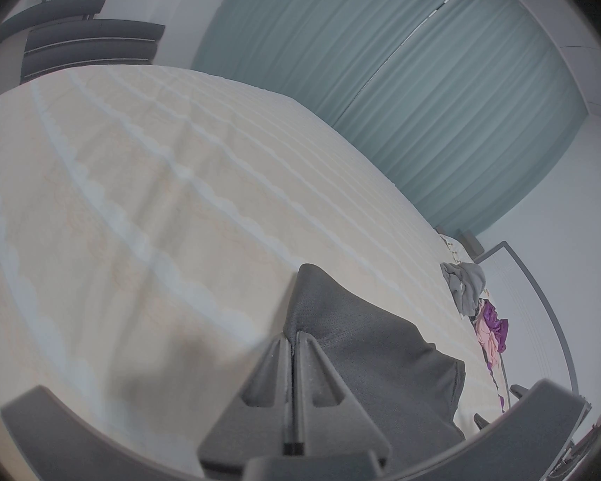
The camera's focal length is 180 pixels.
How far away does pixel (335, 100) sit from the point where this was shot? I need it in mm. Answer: 1216 mm
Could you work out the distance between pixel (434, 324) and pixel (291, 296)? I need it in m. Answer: 0.314 m
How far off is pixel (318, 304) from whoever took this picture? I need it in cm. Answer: 12.7 cm
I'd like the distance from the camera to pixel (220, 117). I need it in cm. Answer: 24.9 cm
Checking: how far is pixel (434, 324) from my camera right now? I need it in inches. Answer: 10.7 in
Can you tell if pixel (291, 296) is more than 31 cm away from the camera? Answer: no
